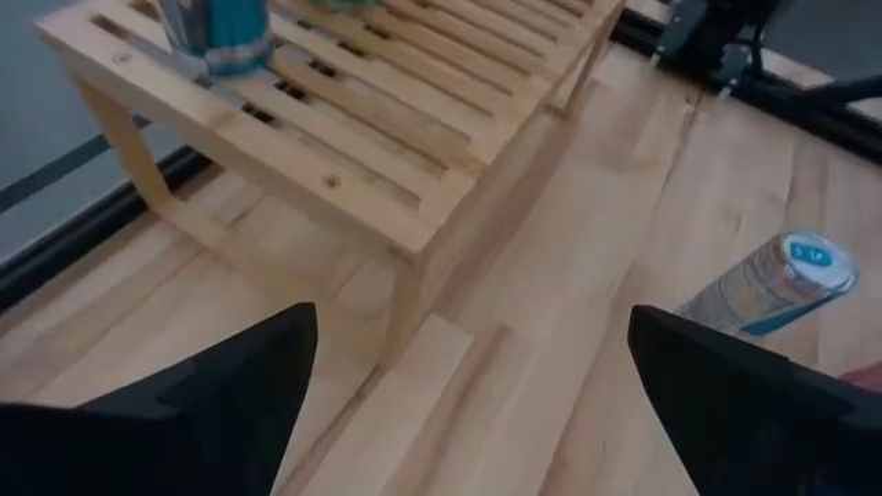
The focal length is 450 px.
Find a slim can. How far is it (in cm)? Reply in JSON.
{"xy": [797, 273], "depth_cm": 28.3}
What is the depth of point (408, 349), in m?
0.351
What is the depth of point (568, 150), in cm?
51.1
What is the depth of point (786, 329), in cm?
42.4
